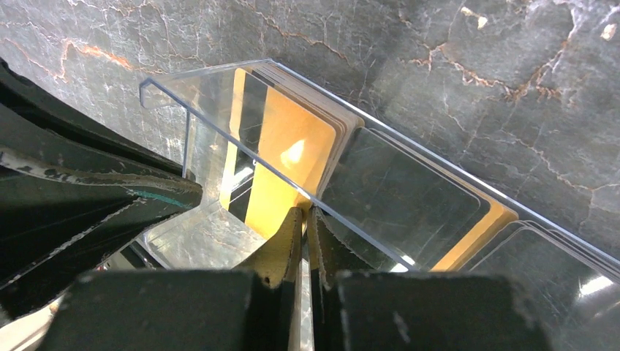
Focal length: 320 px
- Say the depth of the surface at (528, 178). I need it in cm.
- 11.0 centimeters
- What's the camera's distance to the surface at (577, 219) in cm?
- 10.7 centimeters
- How far away does the surface at (191, 264) sit from the point where this was shot in cm?
- 28.1 centimeters
